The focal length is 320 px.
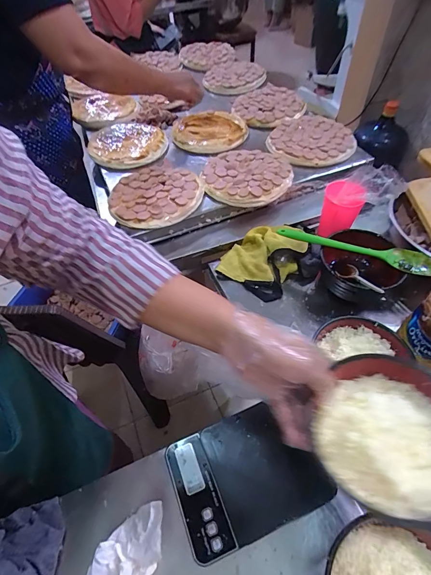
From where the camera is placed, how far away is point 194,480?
400 millimetres

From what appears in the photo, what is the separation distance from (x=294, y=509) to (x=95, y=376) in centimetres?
96.0

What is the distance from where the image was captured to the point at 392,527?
337 millimetres

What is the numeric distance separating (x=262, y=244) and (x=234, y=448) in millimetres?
367

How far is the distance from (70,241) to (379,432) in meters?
0.338

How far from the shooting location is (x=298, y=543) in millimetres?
365

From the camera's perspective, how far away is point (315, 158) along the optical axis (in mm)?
733

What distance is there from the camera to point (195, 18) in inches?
77.92

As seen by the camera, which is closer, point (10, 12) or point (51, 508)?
point (51, 508)

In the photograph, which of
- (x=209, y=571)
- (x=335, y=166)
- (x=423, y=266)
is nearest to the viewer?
(x=209, y=571)

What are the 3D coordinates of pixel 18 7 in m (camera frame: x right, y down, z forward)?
(-0.355, -0.504, 0.582)

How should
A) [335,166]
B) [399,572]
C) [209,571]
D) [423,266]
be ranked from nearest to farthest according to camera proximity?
[399,572]
[209,571]
[423,266]
[335,166]

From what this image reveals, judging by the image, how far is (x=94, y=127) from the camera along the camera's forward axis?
88.9 centimetres

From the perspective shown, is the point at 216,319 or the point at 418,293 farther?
the point at 418,293

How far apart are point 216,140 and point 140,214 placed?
1.039ft

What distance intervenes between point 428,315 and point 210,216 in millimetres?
424

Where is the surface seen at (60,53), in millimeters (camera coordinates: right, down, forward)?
(-296, -447, 617)

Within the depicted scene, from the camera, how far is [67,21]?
582mm

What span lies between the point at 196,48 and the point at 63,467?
1.256 m

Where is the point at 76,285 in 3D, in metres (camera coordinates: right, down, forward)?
(-0.149, -0.002, 0.347)

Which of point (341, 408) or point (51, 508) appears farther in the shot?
point (51, 508)

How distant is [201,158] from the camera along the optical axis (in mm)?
778

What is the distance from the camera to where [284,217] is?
2.301ft
